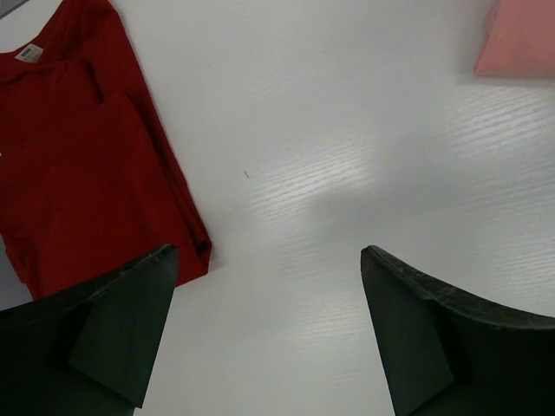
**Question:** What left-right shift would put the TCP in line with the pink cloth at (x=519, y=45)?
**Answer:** 0.159m right

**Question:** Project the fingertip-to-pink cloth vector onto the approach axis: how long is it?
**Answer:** about 0.136m

